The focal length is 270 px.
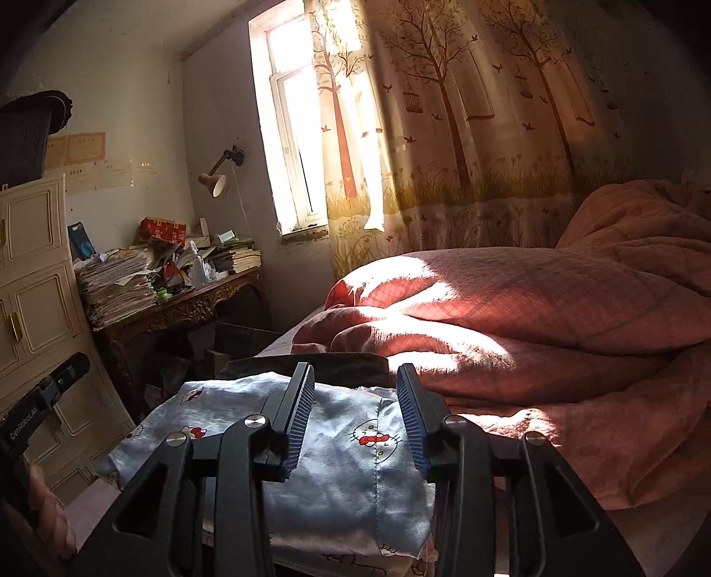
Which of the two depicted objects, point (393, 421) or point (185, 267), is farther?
point (185, 267)

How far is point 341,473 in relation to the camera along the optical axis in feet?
0.463

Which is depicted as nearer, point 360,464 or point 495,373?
point 360,464

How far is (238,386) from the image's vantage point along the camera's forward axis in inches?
9.26

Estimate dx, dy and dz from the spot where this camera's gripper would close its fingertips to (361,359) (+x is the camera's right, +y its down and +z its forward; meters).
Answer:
(0.006, 0.029, 0.166)

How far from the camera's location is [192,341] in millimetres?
1256

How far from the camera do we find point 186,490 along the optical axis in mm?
50

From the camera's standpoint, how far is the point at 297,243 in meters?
1.317

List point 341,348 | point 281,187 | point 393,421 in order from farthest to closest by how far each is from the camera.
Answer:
point 281,187
point 341,348
point 393,421

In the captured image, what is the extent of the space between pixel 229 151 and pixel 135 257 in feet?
2.500

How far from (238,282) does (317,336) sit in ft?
2.905

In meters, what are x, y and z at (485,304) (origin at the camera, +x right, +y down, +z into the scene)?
(0.155, 0.006, 0.299)

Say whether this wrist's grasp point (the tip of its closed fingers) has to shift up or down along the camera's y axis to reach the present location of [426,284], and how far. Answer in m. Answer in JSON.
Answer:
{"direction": "up", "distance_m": 0.059}

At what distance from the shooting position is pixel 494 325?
0.288 metres

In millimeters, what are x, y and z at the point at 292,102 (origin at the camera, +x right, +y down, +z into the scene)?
(-358, -1133, 1242)

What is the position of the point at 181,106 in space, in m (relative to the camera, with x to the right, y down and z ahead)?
(-1.247, -1.390, 1.290)

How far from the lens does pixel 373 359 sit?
296 millimetres

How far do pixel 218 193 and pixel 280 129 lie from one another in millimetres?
511

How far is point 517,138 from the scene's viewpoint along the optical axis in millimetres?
751

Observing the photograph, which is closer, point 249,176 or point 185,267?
point 185,267

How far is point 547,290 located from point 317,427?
26.8 cm

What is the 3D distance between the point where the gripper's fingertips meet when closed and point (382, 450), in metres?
0.065

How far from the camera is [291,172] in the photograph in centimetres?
136.8

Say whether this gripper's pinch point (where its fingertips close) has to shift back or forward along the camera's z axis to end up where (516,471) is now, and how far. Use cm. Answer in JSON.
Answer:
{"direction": "back", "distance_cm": 7.0}

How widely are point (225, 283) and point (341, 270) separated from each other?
54.2cm

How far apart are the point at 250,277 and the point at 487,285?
4.072 feet

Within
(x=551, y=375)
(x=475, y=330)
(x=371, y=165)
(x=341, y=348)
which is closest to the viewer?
(x=551, y=375)
